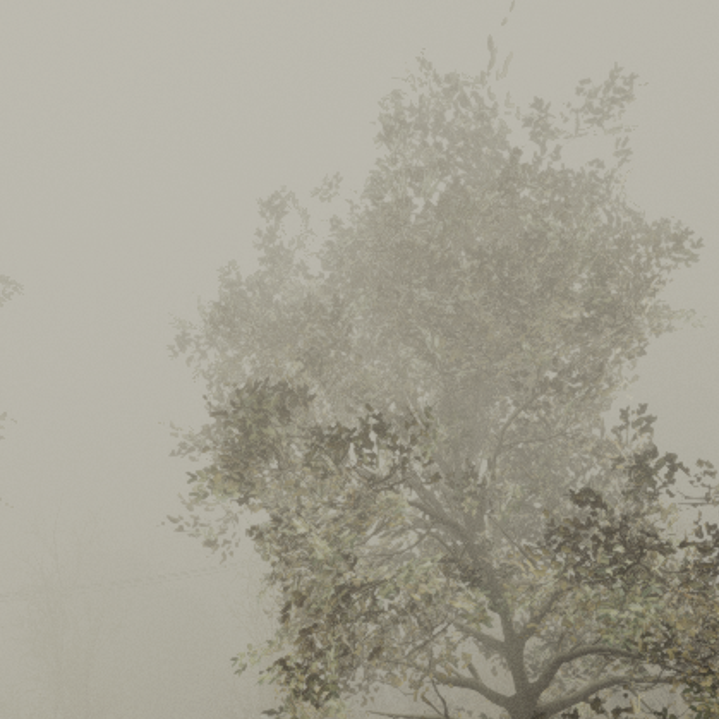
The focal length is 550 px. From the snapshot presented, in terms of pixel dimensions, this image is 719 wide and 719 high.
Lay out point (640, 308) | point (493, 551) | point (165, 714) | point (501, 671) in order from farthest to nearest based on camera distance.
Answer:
1. point (165, 714)
2. point (501, 671)
3. point (493, 551)
4. point (640, 308)

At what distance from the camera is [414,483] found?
11678 mm

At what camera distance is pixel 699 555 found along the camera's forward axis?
6.94m

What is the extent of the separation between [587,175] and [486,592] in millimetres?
8128

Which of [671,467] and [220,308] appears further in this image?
[220,308]

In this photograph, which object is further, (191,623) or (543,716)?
(191,623)

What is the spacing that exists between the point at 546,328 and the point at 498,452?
2.89 metres

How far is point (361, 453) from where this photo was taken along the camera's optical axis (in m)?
7.41

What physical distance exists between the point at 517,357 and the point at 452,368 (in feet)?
6.67

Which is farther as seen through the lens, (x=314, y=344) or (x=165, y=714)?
(x=165, y=714)

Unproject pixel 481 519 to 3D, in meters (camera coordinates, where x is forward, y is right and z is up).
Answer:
(11.31, 2.60, -3.44)

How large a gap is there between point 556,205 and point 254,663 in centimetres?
1007

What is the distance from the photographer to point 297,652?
7.21 m

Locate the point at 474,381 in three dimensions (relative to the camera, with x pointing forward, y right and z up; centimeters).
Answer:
(1161, 245, -54)

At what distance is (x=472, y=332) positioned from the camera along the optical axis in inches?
400

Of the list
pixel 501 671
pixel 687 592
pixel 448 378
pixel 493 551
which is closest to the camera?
pixel 687 592

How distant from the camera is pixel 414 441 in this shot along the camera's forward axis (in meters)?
6.93

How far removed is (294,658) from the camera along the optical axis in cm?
689
